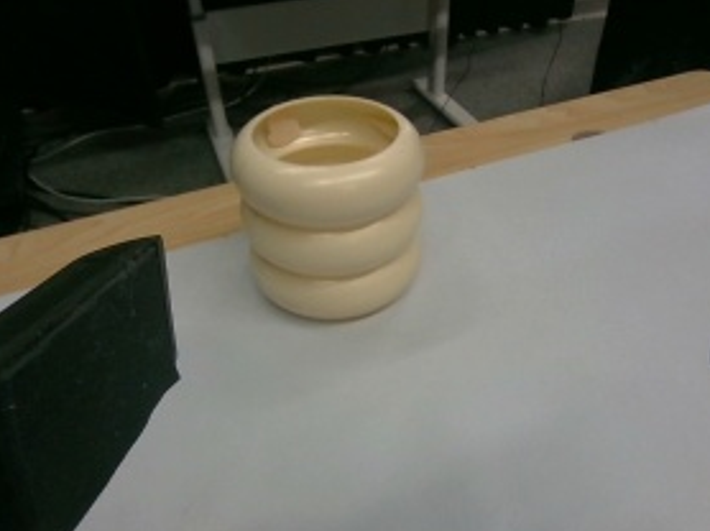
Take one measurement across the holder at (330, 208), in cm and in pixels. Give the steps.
Actual span ~ 13.0 cm
Opposite edges: (329, 95), (329, 320)
Span in pixels = 320 - 95 = 225 px
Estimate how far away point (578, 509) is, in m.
0.236
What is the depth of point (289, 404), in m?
0.277
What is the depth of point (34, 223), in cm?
143.1
